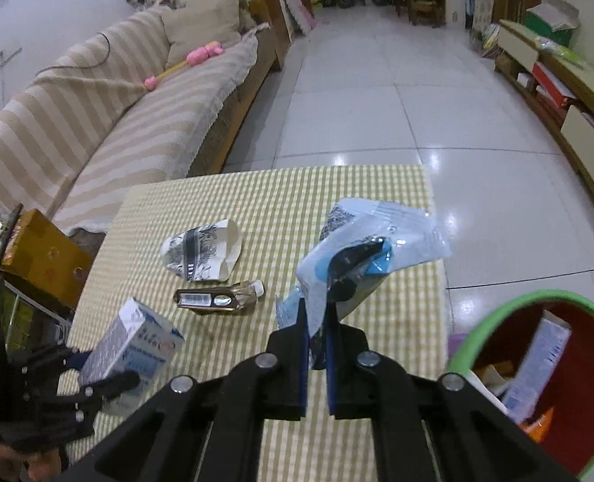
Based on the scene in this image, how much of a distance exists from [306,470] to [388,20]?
135.66 inches

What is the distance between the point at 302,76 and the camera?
1.553 meters

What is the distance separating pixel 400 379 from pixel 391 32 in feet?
9.123

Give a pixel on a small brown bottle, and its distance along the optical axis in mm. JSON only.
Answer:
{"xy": [221, 299], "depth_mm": 261}

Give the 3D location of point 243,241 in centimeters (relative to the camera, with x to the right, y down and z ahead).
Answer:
(-6.7, 0.1, 33.7)

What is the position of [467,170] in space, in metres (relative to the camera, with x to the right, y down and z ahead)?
(0.631, -0.265, 0.854)

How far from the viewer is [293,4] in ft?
6.357

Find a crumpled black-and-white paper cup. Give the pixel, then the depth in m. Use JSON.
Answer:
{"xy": [203, 252], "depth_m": 0.310}

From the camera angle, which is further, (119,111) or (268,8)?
(268,8)

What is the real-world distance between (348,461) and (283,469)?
61 millimetres

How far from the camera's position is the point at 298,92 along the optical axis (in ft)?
4.666

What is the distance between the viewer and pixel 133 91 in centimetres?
102.7

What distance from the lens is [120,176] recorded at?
2.110 feet

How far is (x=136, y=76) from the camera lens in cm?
103.1

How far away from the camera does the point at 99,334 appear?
0.313 meters

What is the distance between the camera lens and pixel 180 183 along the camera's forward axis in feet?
1.446

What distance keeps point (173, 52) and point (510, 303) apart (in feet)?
5.751

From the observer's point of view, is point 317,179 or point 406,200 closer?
point 406,200

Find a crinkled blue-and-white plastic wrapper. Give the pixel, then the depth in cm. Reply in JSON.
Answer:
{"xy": [372, 237], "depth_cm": 11.1}

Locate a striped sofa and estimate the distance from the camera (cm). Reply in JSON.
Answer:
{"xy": [118, 114], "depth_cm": 97.8}

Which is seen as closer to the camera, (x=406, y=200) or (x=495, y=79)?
(x=406, y=200)
